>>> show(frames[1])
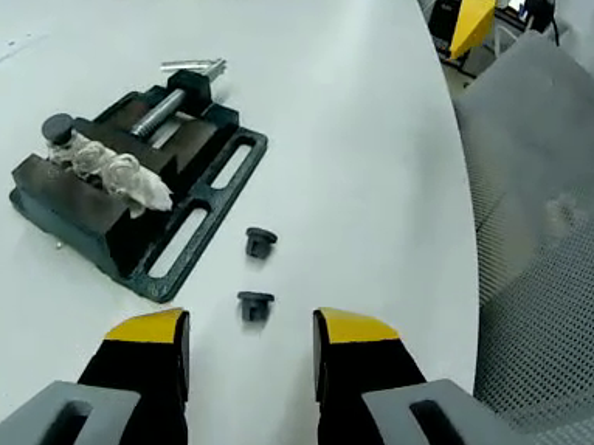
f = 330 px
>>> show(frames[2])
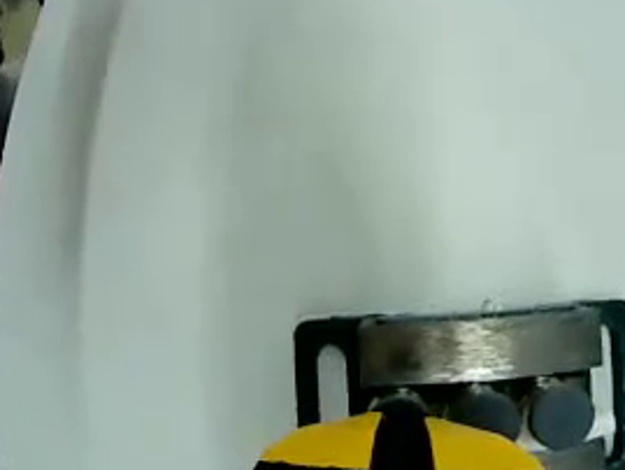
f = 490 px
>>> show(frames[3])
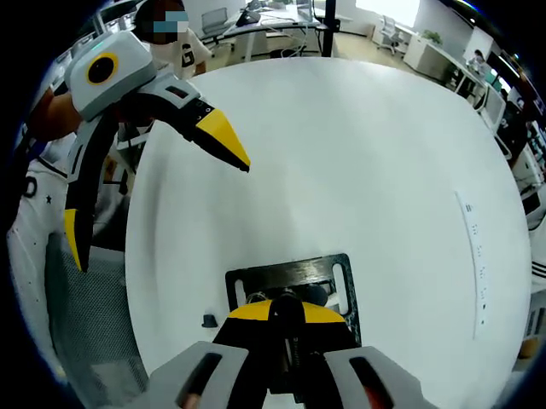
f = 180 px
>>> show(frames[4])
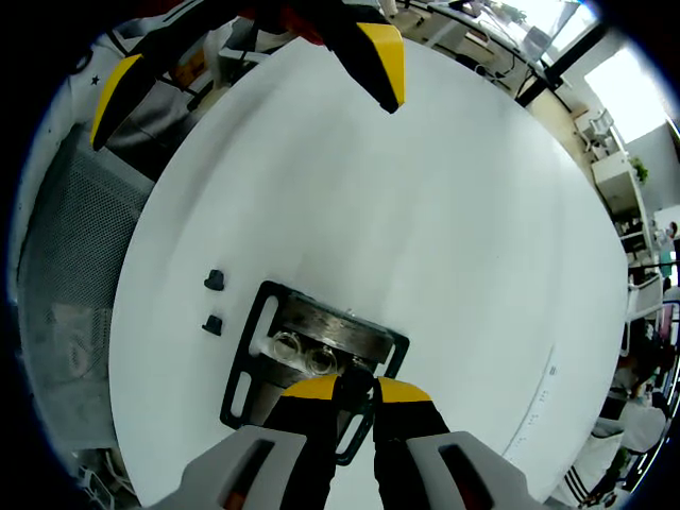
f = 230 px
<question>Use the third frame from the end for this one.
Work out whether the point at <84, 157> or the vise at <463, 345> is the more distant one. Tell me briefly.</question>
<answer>The more distant is the point at <84, 157>.</answer>
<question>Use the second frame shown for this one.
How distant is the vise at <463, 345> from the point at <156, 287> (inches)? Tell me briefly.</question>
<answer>About 5.4 inches.</answer>
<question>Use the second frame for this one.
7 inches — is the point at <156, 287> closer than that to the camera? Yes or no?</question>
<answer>no</answer>
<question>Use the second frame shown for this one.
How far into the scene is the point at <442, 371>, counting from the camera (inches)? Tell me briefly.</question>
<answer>Roughly 5.7 inches.</answer>
